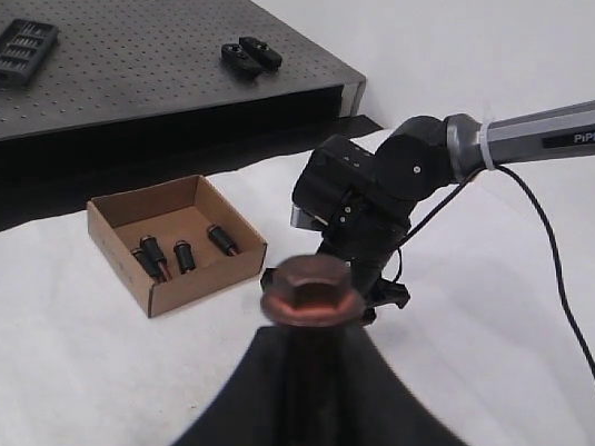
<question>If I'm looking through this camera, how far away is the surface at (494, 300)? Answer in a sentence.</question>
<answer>That's 727 mm.</answer>
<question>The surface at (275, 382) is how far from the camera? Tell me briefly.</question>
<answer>About 92 mm.</answer>
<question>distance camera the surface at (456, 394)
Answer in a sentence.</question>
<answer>I'd estimate 595 mm.</answer>
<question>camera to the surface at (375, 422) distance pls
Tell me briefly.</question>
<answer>Somewhere near 80 mm.</answer>
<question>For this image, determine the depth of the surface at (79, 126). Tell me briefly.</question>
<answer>Depth: 728 mm.</answer>
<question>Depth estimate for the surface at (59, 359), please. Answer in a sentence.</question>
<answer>Its depth is about 531 mm.</answer>
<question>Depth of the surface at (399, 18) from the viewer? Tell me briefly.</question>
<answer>Estimated at 966 mm.</answer>
